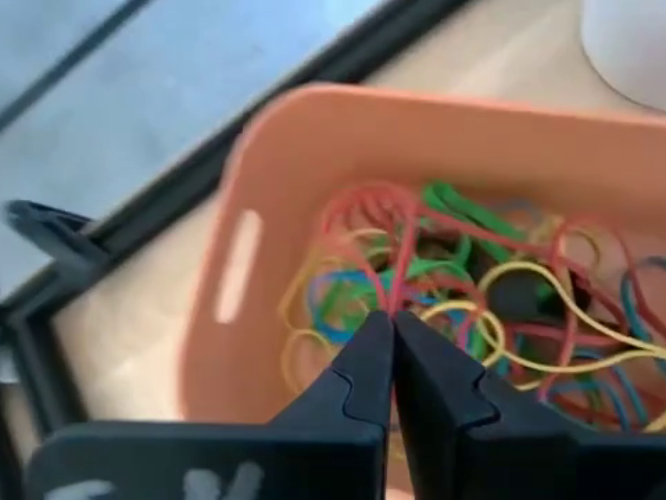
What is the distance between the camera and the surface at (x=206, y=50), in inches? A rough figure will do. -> approximately 47 in
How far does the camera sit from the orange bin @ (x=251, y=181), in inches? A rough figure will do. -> approximately 7 in
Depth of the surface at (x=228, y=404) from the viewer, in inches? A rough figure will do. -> approximately 7 in
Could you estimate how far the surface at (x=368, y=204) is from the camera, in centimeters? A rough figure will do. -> approximately 22 cm
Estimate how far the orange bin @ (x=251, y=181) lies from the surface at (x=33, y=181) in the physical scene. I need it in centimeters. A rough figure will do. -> approximately 144 cm
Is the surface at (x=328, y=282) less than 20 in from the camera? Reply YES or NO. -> YES
